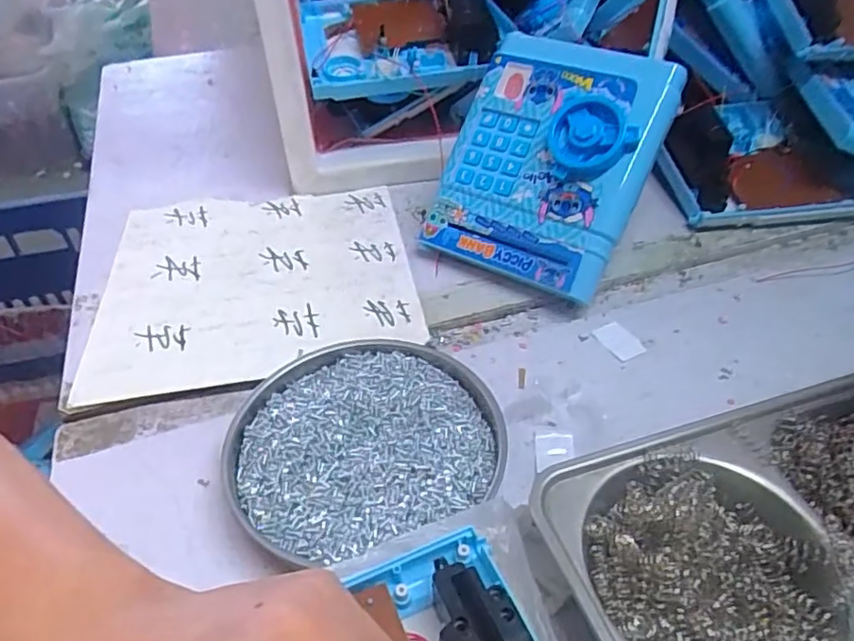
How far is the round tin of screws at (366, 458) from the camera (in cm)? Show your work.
Endpoints: (229, 500), (488, 388)
True span ≈ 14.5 cm
Apparent span = √((488 - 229)² + (500 - 388)²) = 282 px
Focal length ≈ 630 px
Distance from the camera = focal length · true span / apparent span = 630 · 14.5 / 282 = 32.4 cm
